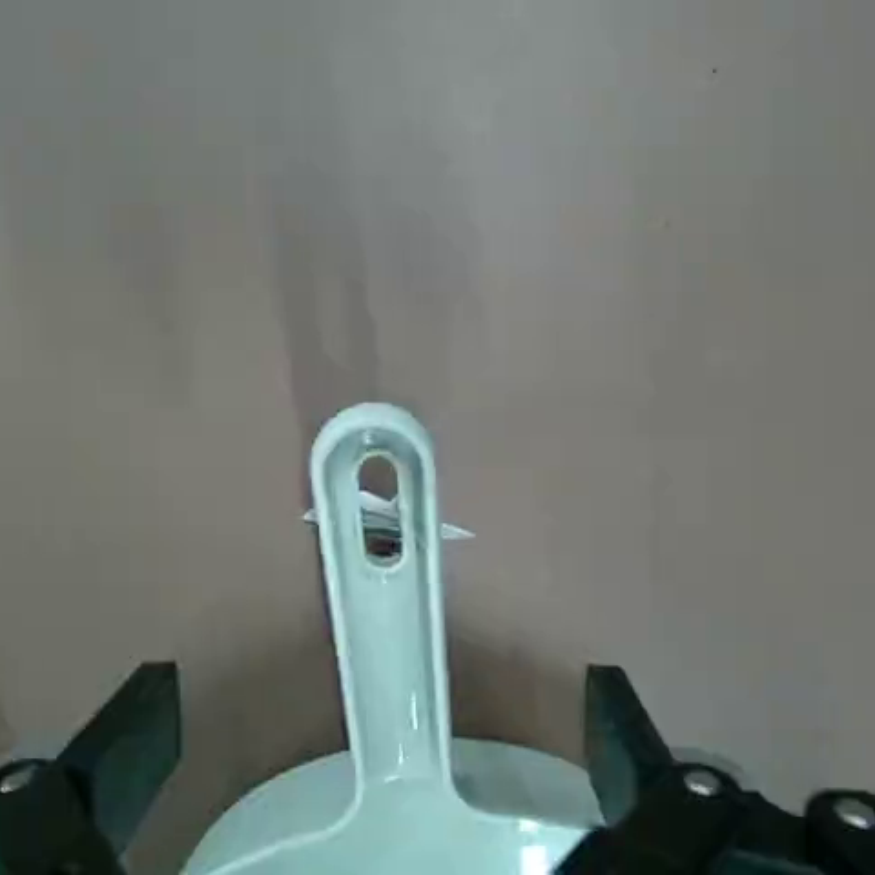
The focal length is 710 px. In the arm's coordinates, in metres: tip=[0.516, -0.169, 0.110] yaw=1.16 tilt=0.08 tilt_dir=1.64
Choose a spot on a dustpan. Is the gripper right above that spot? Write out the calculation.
Dustpan: at (418, 801)
Where the gripper would land: (387, 605)
Error right in the picture ≈ 0.009 m
Error up in the picture ≈ -0.067 m
Picture right, in the arm's axes = (cos(yaw), sin(yaw)) = (cos(1.16), sin(1.16)) = (0.399, 0.917)
Picture up, in the arm's axes = (-sin(yaw), cos(yaw)) = (-0.917, 0.399)
Move = error right · picture right + error up · picture up = 0.009 · (0.399, 0.917) + (-0.067) · (-0.917, 0.399) = (0.065, -0.018) m
New position = tip + move = (0.516, -0.169) + (0.065, -0.018) = (0.581, -0.187) m
Length of the move = √(0.065² + (-0.018)²) = 0.067 m
Lined up (within 0.02 m)? 0.067 ≥ 0.02, so no
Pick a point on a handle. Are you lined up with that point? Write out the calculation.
Handle: at (381, 600)
Where the gripper would land: (387, 605)
Error right in the picture ≈ -0.002 m
Error up in the picture ≈ 0.002 m
Picture right, in the arm's axes = (cos(yaw), sin(yaw)) = (cos(1.16), sin(1.16)) = (0.399, 0.917)
Picture up, in the arm's axes = (-sin(yaw), cos(yaw)) = (-0.917, 0.399)
Move = error right · picture right + error up · picture up = -0.002 · (0.399, 0.917) + 0.002 · (-0.917, 0.399) = (-0.003, -0.001) m
New position = tip + move = (0.516, -0.169) + (-0.003, -0.001) = (0.513, -0.170) m
Length of the move = √((-0.003)² + (-0.001)²) = 0.003 m
Lined up (within 0.02 m)? 0.003 < 0.02, so yes
